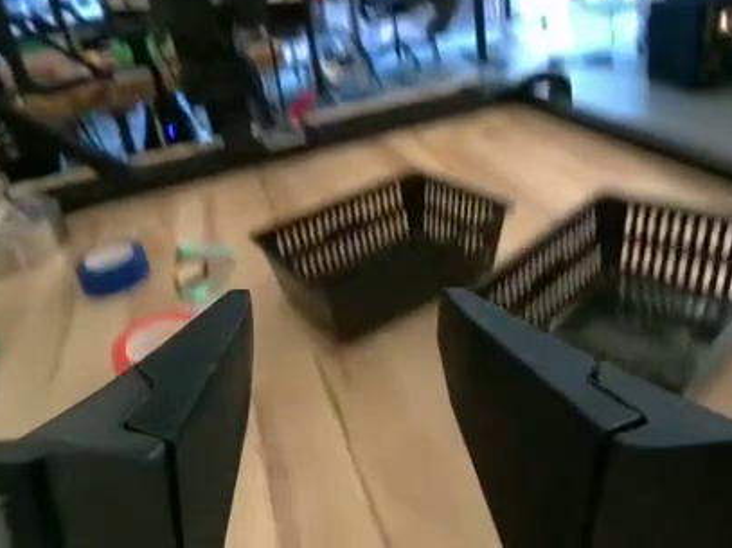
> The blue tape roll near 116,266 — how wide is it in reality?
About 5.8 cm
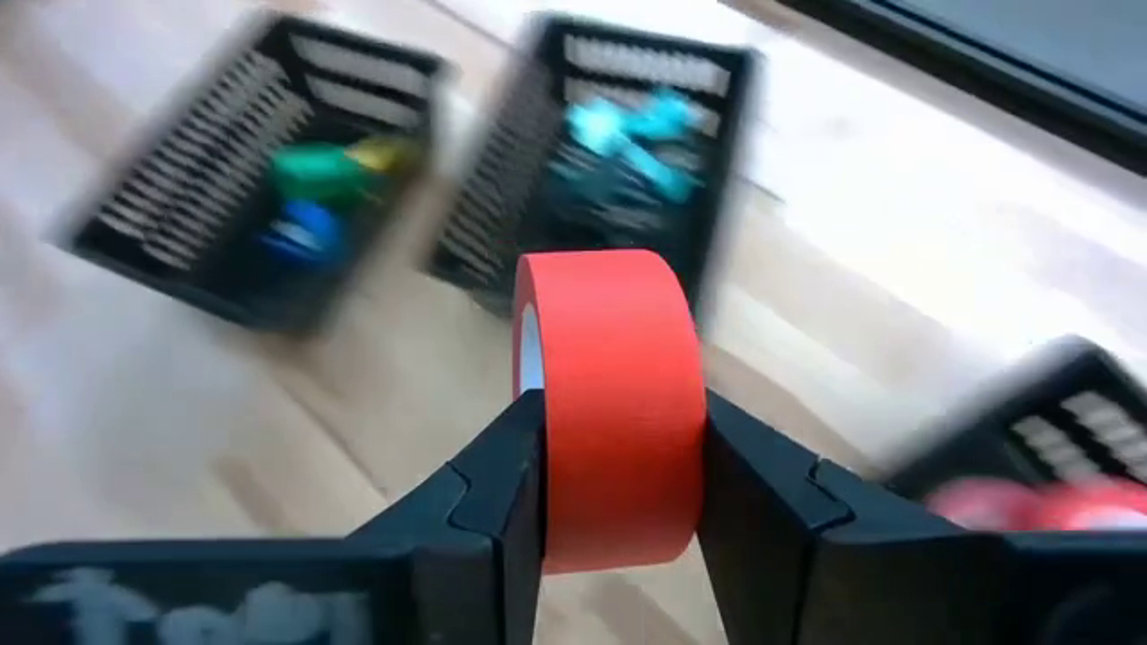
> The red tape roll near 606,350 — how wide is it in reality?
About 2.4 cm
